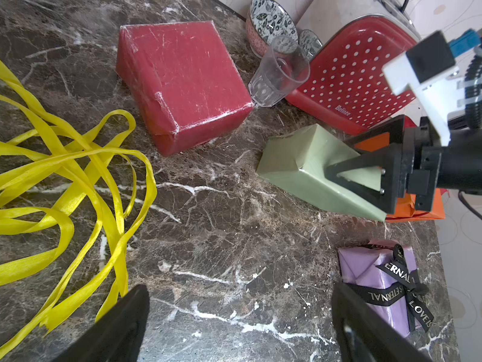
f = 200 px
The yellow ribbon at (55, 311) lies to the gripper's left.
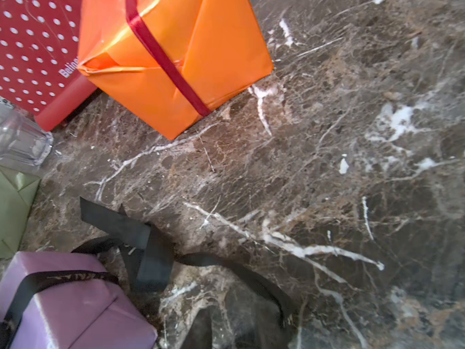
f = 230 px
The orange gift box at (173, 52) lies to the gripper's left.
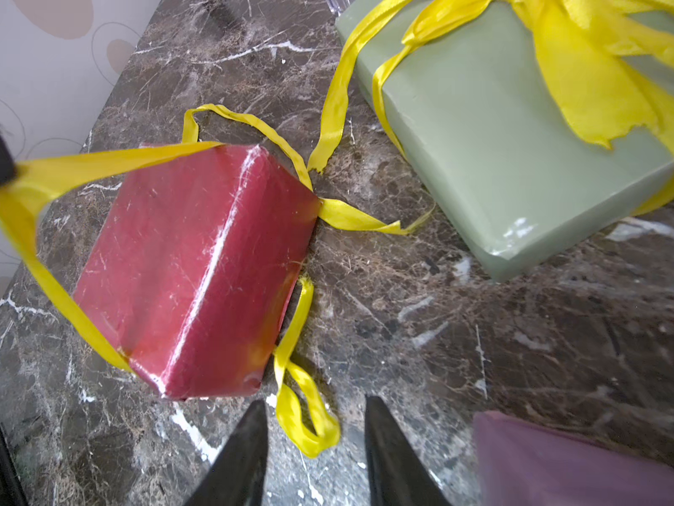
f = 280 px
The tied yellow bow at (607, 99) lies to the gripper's right.
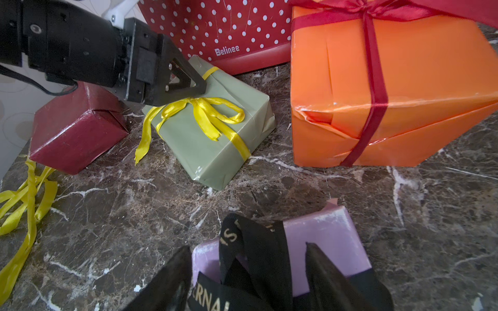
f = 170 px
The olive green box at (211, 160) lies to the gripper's left.
